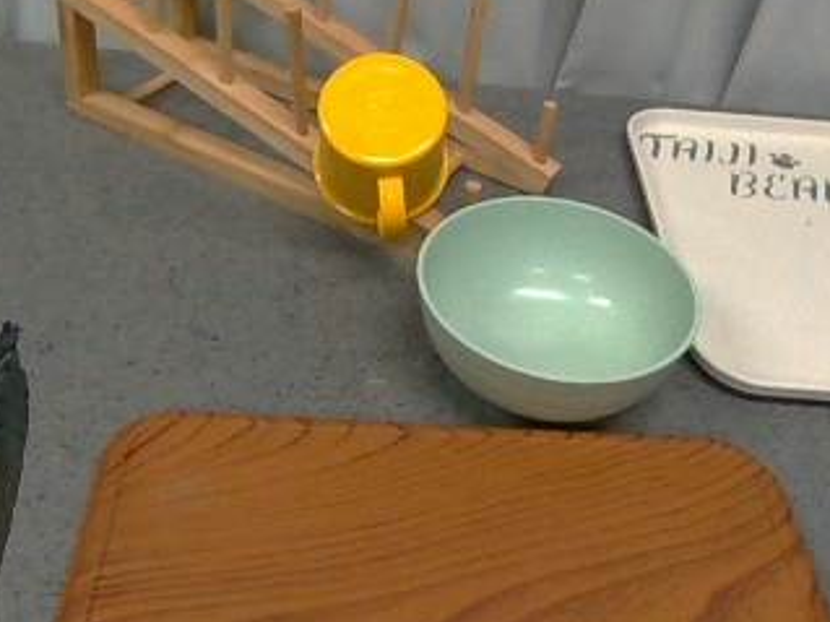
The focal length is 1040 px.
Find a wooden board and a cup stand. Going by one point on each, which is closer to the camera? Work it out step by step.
Wooden board: pixel (313, 605), depth ≈ 39.8 cm
Cup stand: pixel (261, 94), depth ≈ 63.1 cm
Depths: 39.8 < 63.1
Answer: wooden board
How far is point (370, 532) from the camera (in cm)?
42.7
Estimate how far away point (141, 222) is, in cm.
61.8
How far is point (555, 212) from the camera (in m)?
0.555
